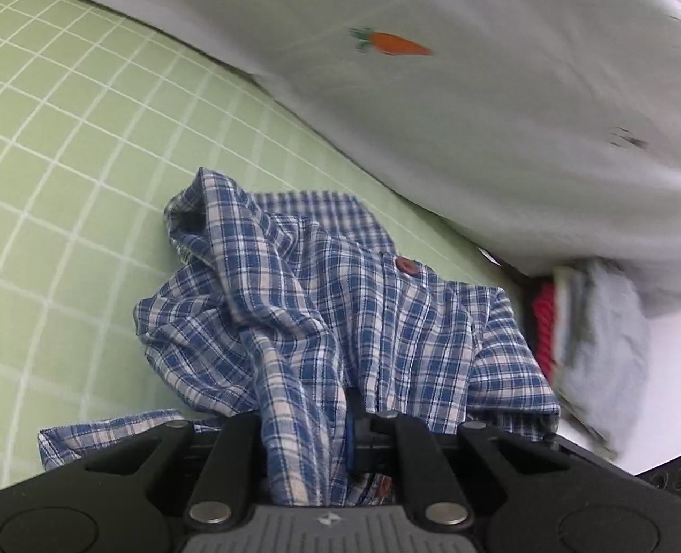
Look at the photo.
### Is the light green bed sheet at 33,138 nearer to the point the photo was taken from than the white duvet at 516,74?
Yes.

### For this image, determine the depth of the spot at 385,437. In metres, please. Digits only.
0.098

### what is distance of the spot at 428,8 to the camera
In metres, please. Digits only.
0.293

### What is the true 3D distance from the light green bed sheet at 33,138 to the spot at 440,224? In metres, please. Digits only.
0.554

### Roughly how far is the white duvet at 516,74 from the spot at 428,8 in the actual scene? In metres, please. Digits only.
0.115

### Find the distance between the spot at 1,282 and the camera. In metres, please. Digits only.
0.179

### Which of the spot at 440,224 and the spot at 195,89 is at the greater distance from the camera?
spot at 440,224

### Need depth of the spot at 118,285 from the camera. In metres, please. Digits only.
0.241

